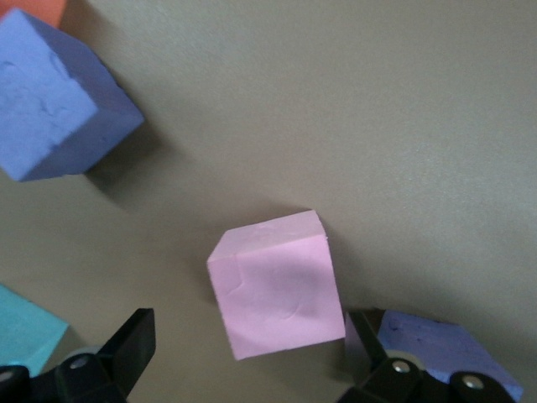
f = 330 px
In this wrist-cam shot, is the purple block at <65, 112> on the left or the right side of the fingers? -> Left!
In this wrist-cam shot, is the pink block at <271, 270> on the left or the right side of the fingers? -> Right!
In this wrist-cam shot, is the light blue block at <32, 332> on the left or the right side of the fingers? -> Left!
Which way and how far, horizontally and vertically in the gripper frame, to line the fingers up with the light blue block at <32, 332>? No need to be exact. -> The gripper should go 0.15 metres left and 0.03 metres down.
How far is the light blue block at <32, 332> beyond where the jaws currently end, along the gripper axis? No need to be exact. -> I'd say 0.05 metres.
